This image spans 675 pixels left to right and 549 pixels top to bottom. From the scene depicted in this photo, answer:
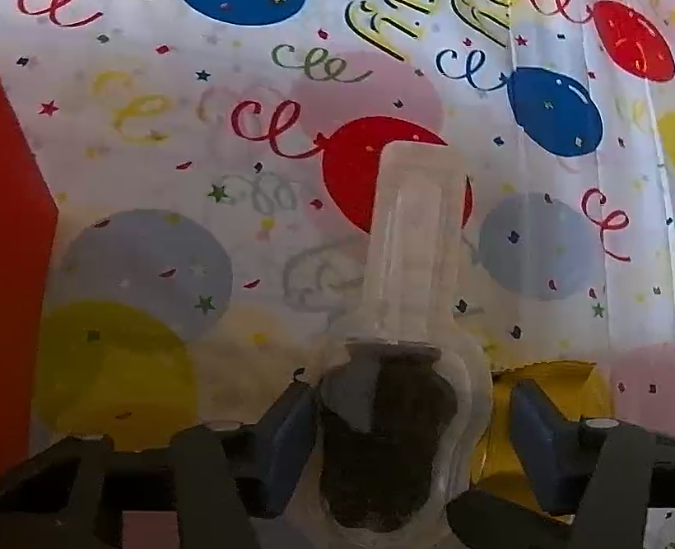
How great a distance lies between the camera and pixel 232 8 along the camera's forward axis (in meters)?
0.19

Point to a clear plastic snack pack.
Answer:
[398, 407]

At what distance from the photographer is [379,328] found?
0.487 ft

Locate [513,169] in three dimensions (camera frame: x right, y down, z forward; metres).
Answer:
(0.060, -0.036, 0.205)

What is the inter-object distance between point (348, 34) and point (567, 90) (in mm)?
89

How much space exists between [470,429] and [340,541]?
4.7 cm

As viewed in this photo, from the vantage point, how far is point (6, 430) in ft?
0.40

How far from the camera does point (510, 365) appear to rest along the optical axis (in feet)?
0.61

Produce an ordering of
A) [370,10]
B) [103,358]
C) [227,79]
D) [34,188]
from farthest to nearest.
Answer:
[370,10] → [227,79] → [103,358] → [34,188]

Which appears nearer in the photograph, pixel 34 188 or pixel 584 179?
pixel 34 188

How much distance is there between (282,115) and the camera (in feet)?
0.62

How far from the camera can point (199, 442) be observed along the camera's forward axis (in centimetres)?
9.6

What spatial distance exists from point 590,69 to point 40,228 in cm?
21.0

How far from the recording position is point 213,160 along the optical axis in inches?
7.05

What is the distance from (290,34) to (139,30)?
5.1 cm

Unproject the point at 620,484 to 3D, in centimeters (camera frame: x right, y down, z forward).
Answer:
(3.8, 2.9, 7.5)

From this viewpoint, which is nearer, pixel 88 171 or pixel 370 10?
pixel 88 171

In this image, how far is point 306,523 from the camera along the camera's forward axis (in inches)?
6.13
